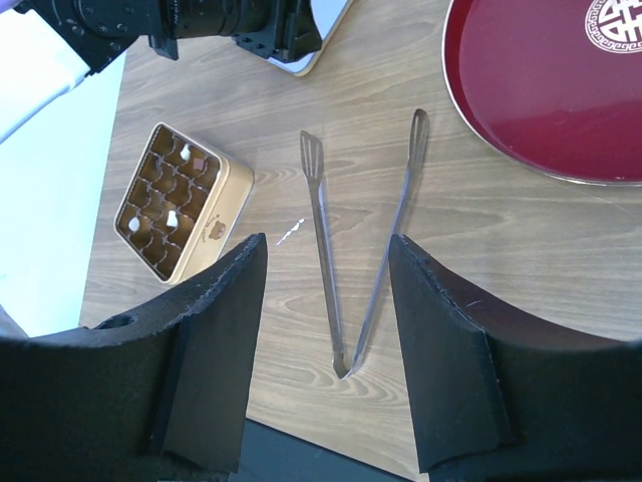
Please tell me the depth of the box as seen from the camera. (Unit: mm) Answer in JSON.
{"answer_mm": 508}
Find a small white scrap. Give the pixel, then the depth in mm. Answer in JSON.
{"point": [290, 232], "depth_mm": 489}
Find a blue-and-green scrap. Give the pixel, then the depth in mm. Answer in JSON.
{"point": null, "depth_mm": null}
